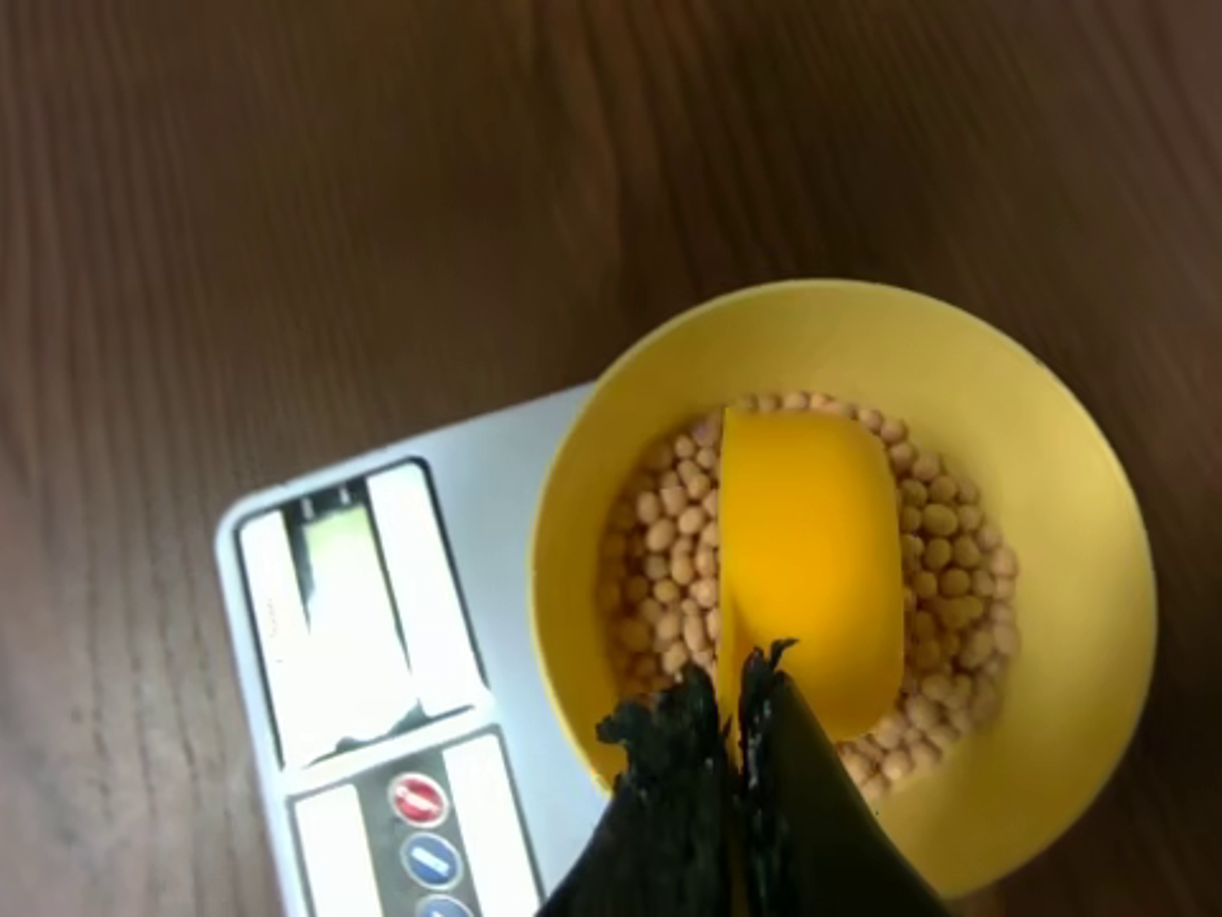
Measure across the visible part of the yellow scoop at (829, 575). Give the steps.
Physical size ≈ 3.0 cm
Edge pixels: (721, 575), (899, 575)
Size in the image = 899 − 721 = 178 px
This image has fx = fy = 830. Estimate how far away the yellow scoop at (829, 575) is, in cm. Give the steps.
Depth = focal length × physical size / size in the image = 830 × 3.0 / 178 = 14.0 cm
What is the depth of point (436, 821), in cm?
19.8
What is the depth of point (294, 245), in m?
0.260
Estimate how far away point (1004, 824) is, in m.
0.153
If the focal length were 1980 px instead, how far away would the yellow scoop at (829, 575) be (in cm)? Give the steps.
Depth = focal length × physical size / size in the image = 1980 × 3.0 / 178 = 33.4 cm
